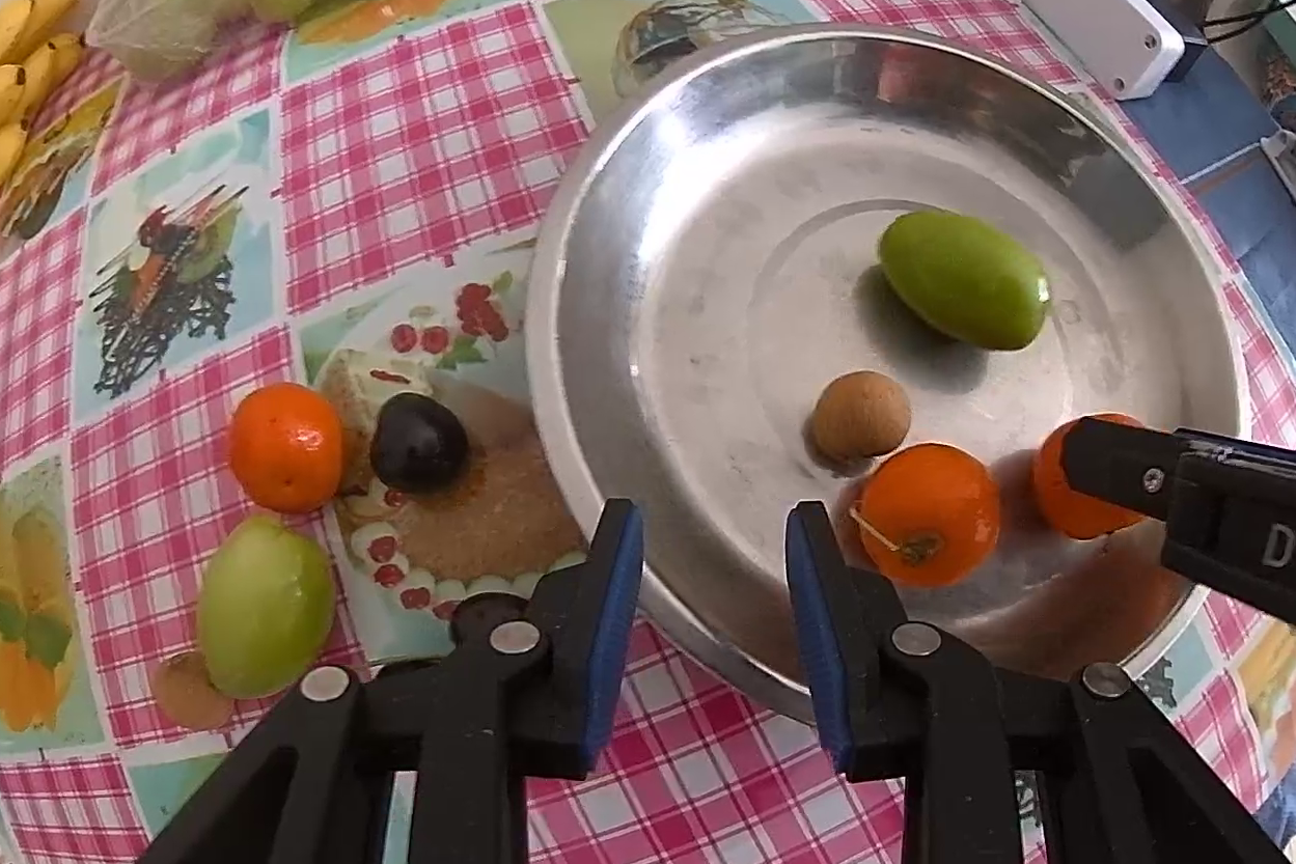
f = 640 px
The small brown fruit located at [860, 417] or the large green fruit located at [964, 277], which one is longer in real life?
The large green fruit.
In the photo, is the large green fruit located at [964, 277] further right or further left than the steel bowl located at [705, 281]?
Right.
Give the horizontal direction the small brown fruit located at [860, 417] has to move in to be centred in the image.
Left.
